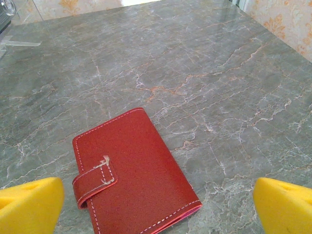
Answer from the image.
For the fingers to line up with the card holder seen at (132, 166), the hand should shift 0.8 inches to the left.
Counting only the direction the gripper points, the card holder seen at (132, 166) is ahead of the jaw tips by 2.0 inches.
